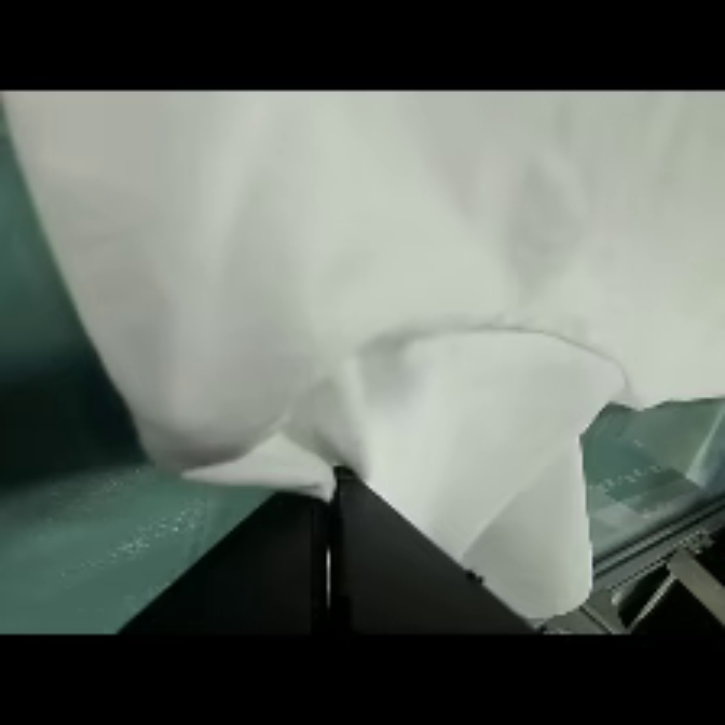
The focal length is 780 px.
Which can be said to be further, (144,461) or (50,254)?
(144,461)

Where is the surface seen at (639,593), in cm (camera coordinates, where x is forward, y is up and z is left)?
(58.0, -16.3, -22.5)

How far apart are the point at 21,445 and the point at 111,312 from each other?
0.090 ft

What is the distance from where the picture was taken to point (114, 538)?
0.525 ft

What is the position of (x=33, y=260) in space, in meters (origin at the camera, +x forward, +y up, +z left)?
(0.115, 0.017, 0.045)

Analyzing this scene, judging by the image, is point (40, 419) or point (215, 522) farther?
point (215, 522)

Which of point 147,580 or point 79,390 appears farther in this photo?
point 147,580

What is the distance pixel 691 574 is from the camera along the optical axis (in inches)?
21.00

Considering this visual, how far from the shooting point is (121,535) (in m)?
0.161

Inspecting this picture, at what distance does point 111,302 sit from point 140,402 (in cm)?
2.2

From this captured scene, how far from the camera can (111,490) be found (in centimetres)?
15.1

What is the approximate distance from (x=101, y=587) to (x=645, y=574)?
1.487 ft

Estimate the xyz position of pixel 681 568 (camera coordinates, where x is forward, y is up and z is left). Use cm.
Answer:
(53.8, -13.4, -23.8)

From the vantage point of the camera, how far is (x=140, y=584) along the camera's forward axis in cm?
17.4

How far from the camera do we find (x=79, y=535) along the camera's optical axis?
0.153m

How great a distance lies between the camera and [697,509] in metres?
0.569

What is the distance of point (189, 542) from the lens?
0.177 meters

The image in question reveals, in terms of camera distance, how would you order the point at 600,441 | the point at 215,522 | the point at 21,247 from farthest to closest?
the point at 600,441
the point at 215,522
the point at 21,247

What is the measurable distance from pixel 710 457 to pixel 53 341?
47.0 cm

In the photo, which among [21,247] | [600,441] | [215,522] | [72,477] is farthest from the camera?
[600,441]

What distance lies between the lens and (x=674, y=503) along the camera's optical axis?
50.5cm

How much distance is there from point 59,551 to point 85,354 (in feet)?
0.150

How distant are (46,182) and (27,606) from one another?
3.47 inches
